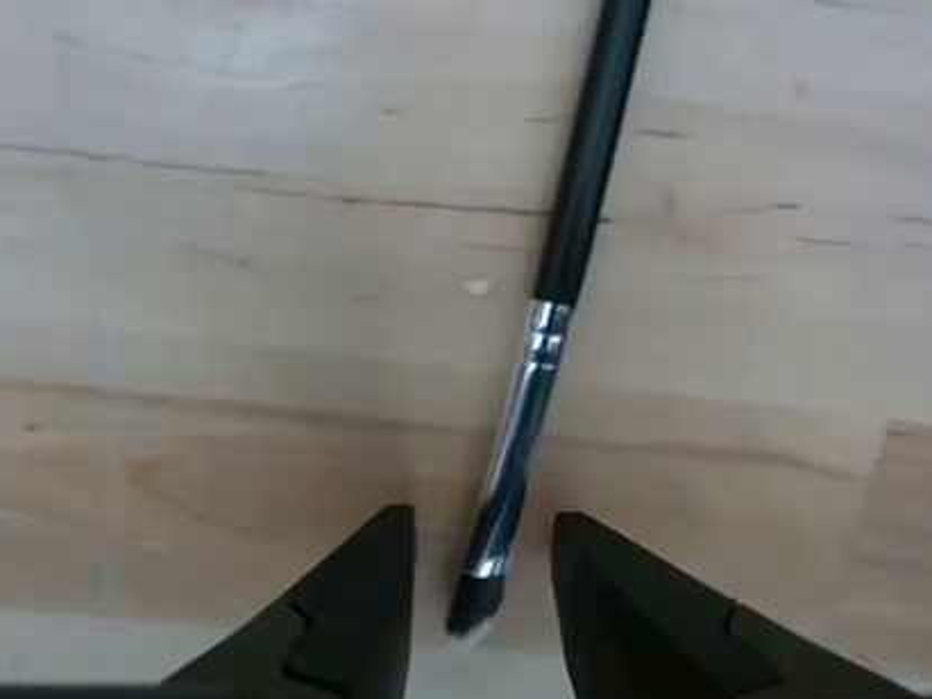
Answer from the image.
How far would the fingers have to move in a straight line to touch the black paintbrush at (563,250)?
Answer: 4.3 centimeters
